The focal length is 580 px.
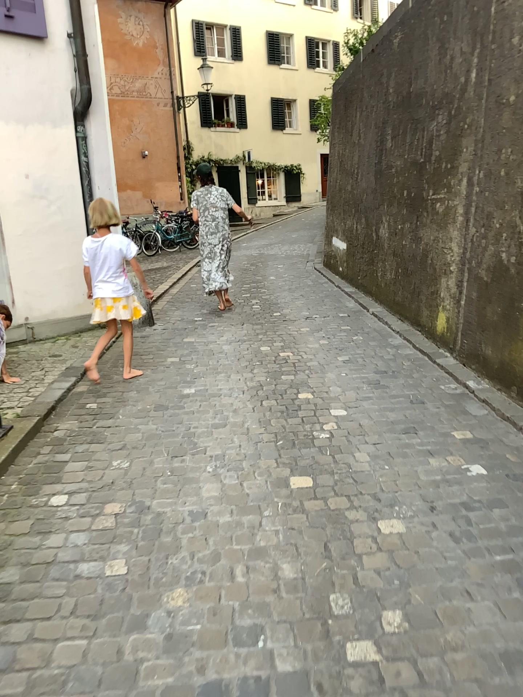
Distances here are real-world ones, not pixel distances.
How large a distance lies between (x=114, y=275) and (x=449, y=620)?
308 centimetres

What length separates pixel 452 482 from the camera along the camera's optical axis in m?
2.73

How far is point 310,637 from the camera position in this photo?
6.03ft

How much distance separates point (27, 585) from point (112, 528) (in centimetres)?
40

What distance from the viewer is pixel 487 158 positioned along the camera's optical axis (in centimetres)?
396

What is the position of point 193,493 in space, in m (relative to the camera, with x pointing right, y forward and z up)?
(-0.32, 2.70, -0.68)

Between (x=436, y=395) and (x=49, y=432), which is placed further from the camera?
(x=436, y=395)

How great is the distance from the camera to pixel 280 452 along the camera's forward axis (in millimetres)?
3076

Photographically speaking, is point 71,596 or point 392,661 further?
point 71,596

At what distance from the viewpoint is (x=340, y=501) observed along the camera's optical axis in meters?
2.59

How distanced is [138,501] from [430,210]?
11.6ft

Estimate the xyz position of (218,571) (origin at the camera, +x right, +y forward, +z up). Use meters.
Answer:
(-0.17, 2.16, -0.83)

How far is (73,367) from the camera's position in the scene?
4.41 meters

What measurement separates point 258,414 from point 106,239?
1641 mm

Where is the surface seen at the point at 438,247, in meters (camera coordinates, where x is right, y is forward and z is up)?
(1.44, 4.76, 0.81)

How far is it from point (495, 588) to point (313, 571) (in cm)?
64

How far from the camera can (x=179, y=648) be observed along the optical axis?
1.81 m

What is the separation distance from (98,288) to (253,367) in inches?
50.0

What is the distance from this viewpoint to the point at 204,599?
202 centimetres

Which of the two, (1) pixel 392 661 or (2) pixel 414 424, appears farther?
(2) pixel 414 424

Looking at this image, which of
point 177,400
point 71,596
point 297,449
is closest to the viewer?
point 71,596

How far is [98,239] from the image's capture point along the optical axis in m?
4.05

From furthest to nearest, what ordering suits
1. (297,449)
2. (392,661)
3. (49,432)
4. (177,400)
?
(177,400) > (49,432) > (297,449) > (392,661)
